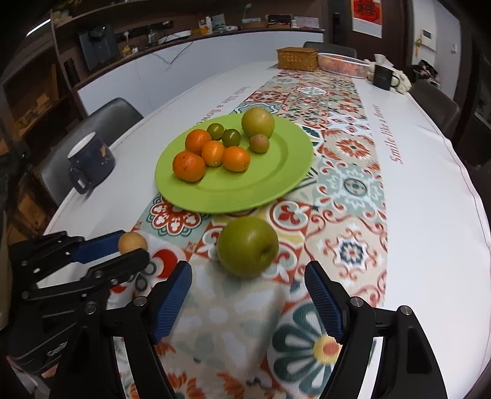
**Question:** Suppose the image is cut down the middle and the two halves trade places. Would the black mug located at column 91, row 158 then sit in the right-hand half?
**Answer:** yes

**Question:** The black mug would vanish from the frame earliest under a pan in which direction, right or left?
**Answer:** right

**Question:** Is the pixel column number of the white basket located at column 350, row 67 lower than that of the image's centre column?
**Answer:** no

